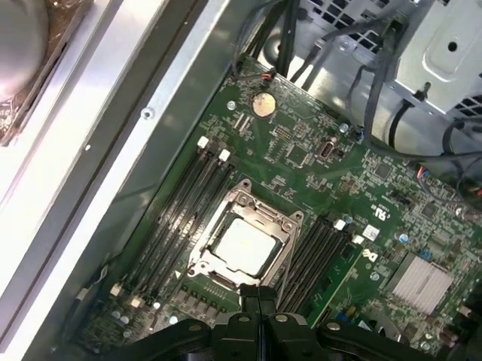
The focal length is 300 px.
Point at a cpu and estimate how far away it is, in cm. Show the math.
Position in the image: (242, 245)
Opposite edges: (230, 269), (257, 228)
Size in pixels = sqrt((257 - 230)^2 + (269 - 228)^2) = 49 px
Physical size ≈ 4.5 cm
Distance = focal length * physical size / size in pixels = 300 * 4.5 / 49 = 27.6 cm
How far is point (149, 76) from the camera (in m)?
0.111
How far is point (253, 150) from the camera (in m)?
0.267
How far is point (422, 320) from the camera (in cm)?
28.8
